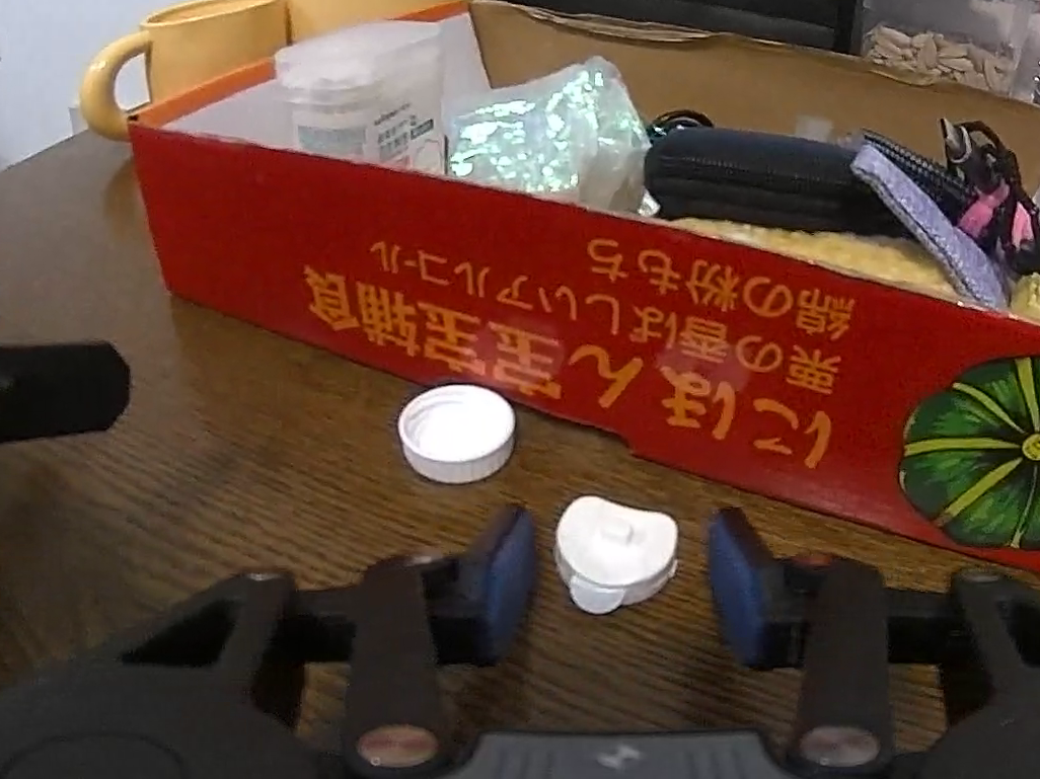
Please report the distance between the lens and the white flip-top cap at pixel (x=616, y=555). Use centimetres.

About 15.8 cm.

At what distance from the camera does the red cardboard box appear? Use centimetres.

About 14.8 cm.

Camera distance of the yellow mug? Use centimetres.

About 35.9 cm.

Jaw opening for the white flip-top cap at pixel (x=616, y=555)? Use centimetres.

About 2.6 cm.

